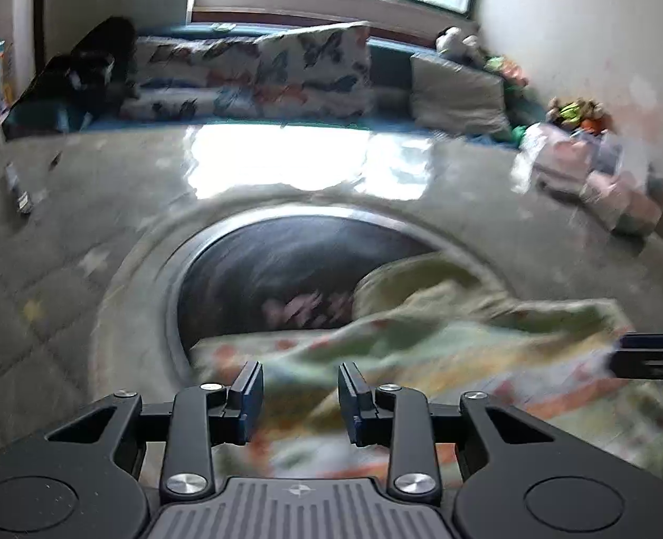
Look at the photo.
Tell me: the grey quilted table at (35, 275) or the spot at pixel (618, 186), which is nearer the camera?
The grey quilted table at (35, 275) is the nearer one.

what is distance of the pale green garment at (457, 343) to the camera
About 8.6 in from the camera.

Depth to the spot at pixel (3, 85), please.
The spot at pixel (3, 85) sits about 94.8 in away.

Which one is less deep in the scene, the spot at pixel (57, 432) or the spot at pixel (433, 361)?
Looks like the spot at pixel (57, 432).

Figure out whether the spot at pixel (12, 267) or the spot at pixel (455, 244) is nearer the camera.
The spot at pixel (12, 267) sits closer.

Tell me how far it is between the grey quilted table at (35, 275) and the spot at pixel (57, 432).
Around 8.7 in.

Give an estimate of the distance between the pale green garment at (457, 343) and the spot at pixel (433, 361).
They're about 0.9 in apart.

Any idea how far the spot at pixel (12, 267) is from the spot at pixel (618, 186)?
Roughly 27.7 in in a straight line.

